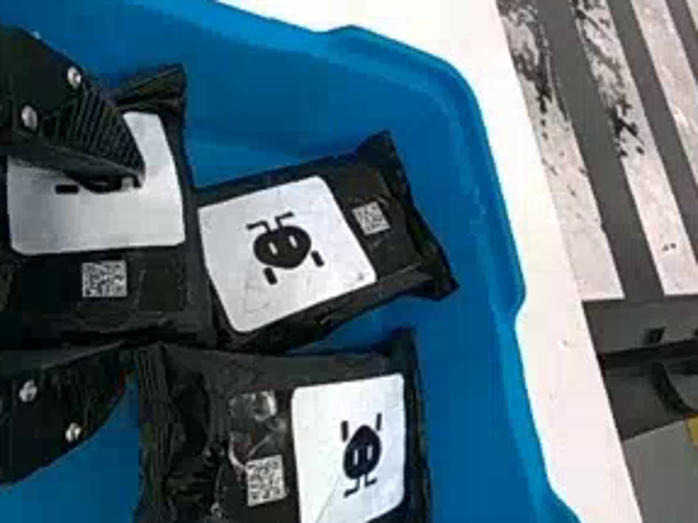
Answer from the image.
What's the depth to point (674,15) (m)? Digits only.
3.46

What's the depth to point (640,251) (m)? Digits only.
2.21

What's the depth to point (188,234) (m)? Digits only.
0.18

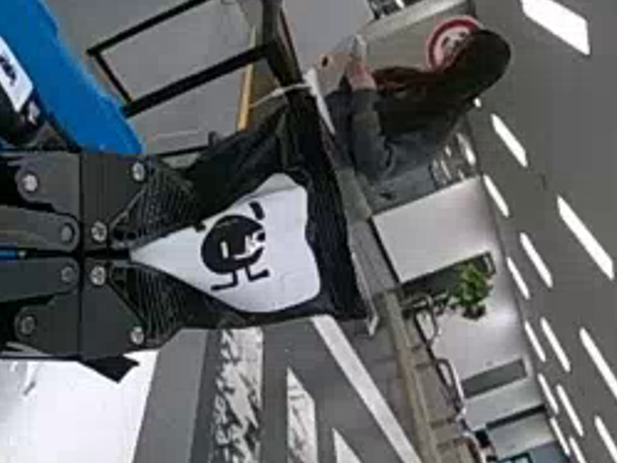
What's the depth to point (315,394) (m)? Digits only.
3.71

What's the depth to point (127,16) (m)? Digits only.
3.27

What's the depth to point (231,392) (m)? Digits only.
2.58

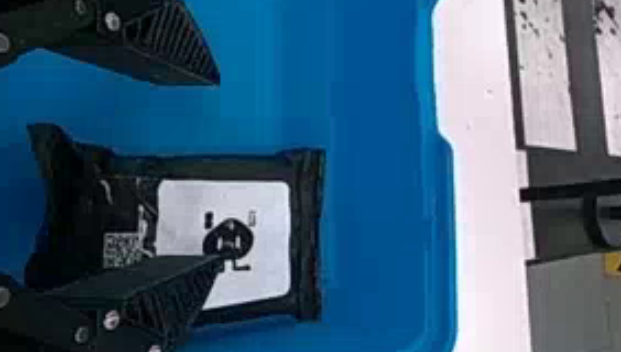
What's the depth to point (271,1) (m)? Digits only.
0.29

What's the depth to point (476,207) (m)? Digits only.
0.37

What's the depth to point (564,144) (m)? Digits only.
1.91

